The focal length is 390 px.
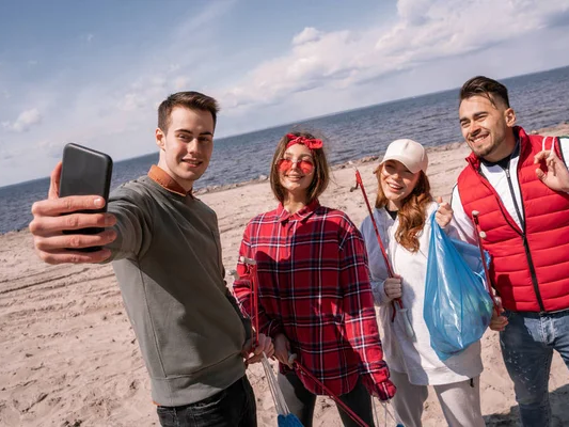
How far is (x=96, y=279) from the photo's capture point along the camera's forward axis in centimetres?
828

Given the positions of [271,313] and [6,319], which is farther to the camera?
[6,319]

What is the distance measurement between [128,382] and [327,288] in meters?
3.31

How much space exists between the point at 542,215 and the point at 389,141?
3008 centimetres

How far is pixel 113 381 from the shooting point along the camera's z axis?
465 cm

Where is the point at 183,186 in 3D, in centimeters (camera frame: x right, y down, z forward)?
(-52, -14, 204)

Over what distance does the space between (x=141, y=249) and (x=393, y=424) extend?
2.98m

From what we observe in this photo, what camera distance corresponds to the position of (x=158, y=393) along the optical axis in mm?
1867

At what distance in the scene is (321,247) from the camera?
249 cm

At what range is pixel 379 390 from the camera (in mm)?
2315

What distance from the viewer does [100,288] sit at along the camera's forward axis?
25.2 feet

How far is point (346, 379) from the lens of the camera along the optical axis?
245 centimetres

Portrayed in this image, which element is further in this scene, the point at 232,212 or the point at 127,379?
the point at 232,212

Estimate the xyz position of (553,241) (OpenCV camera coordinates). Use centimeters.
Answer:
(165, 17, 234)

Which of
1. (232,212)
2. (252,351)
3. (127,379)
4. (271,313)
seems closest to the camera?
(252,351)

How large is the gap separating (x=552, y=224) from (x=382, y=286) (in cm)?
110

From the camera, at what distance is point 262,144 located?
72670 millimetres

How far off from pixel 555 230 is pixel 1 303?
920cm

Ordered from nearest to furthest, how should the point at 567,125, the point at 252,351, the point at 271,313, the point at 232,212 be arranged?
1. the point at 252,351
2. the point at 271,313
3. the point at 232,212
4. the point at 567,125

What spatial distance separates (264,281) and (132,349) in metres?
3.57

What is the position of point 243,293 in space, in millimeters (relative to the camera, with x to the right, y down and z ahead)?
(-268, 528, 2592)

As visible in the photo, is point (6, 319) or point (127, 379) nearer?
point (127, 379)

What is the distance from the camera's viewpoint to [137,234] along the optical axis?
1.52 meters
